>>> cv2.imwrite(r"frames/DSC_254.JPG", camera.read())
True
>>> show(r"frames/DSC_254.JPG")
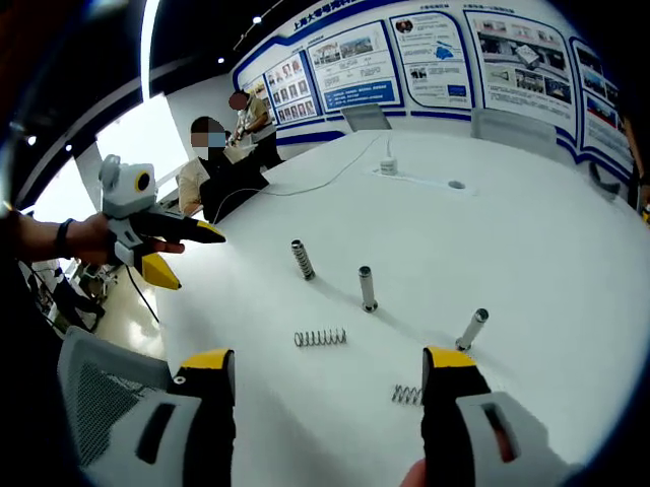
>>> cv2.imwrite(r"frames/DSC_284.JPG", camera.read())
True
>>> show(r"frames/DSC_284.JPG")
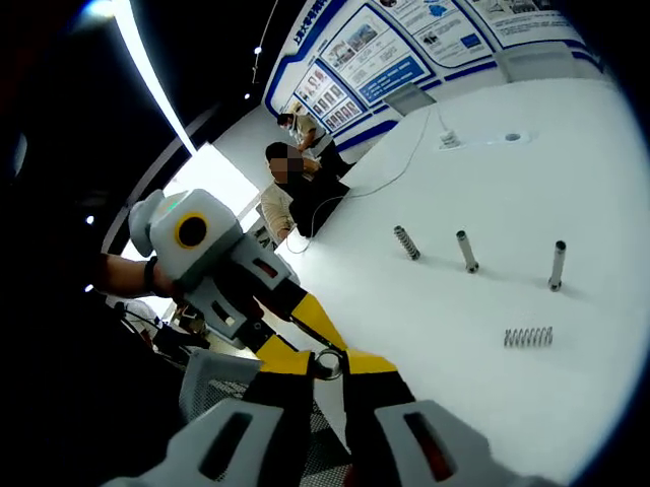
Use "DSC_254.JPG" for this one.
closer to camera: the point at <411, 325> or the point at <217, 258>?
the point at <411, 325>
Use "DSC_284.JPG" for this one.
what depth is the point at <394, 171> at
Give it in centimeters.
about 55.7 cm
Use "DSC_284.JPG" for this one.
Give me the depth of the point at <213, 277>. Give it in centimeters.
about 16.2 cm
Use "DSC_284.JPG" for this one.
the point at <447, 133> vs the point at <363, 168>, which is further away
the point at <363, 168>
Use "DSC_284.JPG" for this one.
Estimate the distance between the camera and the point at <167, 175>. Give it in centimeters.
about 330.8 cm
